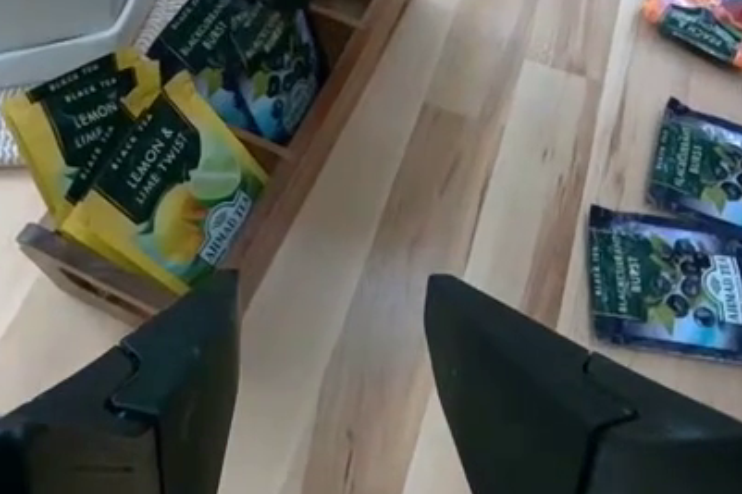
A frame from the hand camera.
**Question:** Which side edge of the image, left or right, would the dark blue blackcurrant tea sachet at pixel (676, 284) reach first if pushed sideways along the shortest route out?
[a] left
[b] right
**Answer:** b

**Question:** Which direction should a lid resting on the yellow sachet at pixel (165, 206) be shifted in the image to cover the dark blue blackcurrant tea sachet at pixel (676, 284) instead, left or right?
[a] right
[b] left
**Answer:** a

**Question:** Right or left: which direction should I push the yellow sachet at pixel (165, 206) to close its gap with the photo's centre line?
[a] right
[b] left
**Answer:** a

